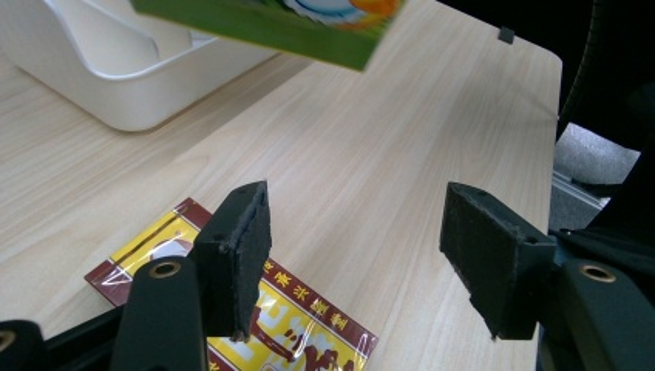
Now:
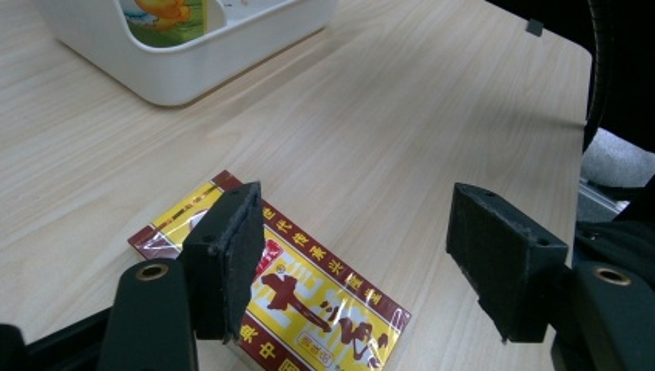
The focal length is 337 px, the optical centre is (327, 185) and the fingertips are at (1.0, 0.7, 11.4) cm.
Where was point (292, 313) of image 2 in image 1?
[256, 344]
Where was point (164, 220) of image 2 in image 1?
[124, 253]
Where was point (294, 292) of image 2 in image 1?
[257, 322]
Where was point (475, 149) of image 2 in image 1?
[447, 161]
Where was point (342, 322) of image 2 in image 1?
[306, 350]
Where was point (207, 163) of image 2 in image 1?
[173, 189]
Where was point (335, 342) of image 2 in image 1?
out of view
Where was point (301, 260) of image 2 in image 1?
[265, 288]
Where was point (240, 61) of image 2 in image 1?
[207, 82]
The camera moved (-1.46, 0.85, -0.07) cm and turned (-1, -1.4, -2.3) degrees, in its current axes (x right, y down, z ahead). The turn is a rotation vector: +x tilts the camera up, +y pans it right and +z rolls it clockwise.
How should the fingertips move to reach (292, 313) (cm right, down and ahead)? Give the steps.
Match in image 1: (256, 344)
Lens distortion: small
With the camera's turn undone = (256, 344) rotated by (1, 1.4, 2.3) degrees = (259, 333)
Shift in x = 259 − 292 = -33 px
Pixels from centre = 259 − 327 = -68 px
Depth = (focal length × move right − pixels from centre × move ahead) / shift = (337 × (-1.46) − (-68) × (-0.07)) / (-33) = (-492.02 − 4.76) / (-33) = -496.78 / (-33) = 15.1 cm
Right of the camera = (x − centre x) × depth / focal length = (292 − 327) × 15.1 / 337 = -1.6 cm
Down from the camera = (y − centre y) × depth / focal length = (313 − 185) × 15.1 / 337 = 5.7 cm
Offset = (right, down, depth) − fingertips = (-1.6, 5.7, 15.1) − (1.0, 0.7, 11.4) = (-2.6, 5.0, 3.7) cm
Would closing now pinch that exact spot? no
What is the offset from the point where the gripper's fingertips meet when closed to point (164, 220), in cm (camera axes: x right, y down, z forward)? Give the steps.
Match in image 1: (124, 253)
Lens distortion: small
With the camera's turn undone = (124, 253) rotated by (1, 1.4, 2.3) degrees = (133, 238)
Shift in x = 133 − 164 = -31 px
Pixels from centre = 133 − 327 = -194 px
Depth = (focal length × move right − pixels from centre × move ahead) / shift = (337 × (-1.46) − (-194) × (-0.07)) / (-31) = (-492.02 − 13.58) / (-31) = -505.6 / (-31) = 16.3 cm
Right of the camera = (x − centre x) × depth / focal length = (164 − 327) × 16.3 / 337 = -7.9 cm
Down from the camera = (y − centre y) × depth / focal length = (220 − 185) × 16.3 / 337 = 1.7 cm
Offset = (right, down, depth) − fingertips = (-7.9, 1.7, 16.3) − (1.0, 0.7, 11.4) = (-8.9, 1.0, 4.9) cm
Would closing now pinch that exact spot? no
